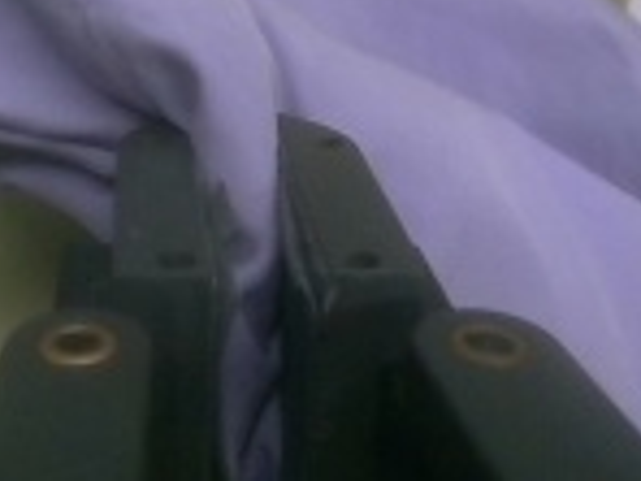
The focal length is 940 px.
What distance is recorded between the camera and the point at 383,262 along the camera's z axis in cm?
8.2

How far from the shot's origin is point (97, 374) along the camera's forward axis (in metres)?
0.07

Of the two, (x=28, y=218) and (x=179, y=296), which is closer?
(x=179, y=296)

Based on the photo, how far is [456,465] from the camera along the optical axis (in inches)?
2.61

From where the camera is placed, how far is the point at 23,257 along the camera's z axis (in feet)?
0.60

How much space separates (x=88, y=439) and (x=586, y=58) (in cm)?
14.2

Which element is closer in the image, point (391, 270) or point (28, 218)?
point (391, 270)

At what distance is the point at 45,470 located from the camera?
0.06 m

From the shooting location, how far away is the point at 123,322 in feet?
0.24

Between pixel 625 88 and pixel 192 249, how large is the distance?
12.1 centimetres

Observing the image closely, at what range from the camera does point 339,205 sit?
90mm

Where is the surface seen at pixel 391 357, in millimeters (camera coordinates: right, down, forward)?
(5, 9, 80)

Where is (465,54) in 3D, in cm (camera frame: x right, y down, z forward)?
(2.7, -3.5, 18.3)

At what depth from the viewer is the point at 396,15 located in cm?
18.4

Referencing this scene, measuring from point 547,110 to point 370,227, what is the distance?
0.330 ft

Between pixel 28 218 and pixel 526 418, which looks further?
pixel 28 218

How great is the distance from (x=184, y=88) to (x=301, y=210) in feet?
0.07
